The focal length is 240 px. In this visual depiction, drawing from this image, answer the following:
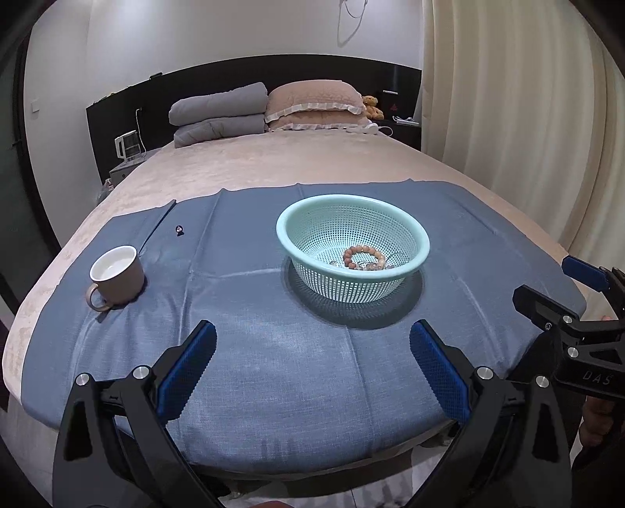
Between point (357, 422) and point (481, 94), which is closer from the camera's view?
point (357, 422)

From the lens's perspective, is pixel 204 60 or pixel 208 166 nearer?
pixel 208 166

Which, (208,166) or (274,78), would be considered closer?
(208,166)

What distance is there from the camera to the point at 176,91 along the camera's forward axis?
4.307ft

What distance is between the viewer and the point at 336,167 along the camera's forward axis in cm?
73.8

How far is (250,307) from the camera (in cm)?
30.0

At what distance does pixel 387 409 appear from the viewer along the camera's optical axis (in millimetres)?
206

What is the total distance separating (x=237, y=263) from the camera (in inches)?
14.33

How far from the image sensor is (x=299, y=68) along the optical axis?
1.426 m

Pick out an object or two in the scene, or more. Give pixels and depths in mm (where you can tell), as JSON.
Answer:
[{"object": "small dark ring", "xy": [179, 229]}, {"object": "mint-green mesh basket", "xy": [354, 211]}, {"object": "beige cup", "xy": [116, 276], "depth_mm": 275}, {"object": "blue cloth", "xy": [274, 352], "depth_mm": 254}, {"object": "brown bead bracelet", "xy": [363, 256]}]

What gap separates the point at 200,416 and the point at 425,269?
0.375m

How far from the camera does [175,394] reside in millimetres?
66

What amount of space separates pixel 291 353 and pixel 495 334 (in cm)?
28.7

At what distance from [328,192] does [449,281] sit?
0.352 m

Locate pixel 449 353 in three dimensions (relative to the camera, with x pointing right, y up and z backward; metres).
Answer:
(0.056, -0.040, -0.081)

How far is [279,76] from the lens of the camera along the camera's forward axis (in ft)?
4.704

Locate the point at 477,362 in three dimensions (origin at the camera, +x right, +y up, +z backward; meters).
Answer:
(0.214, -0.140, -0.236)

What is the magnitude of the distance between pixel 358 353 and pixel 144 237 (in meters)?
0.477
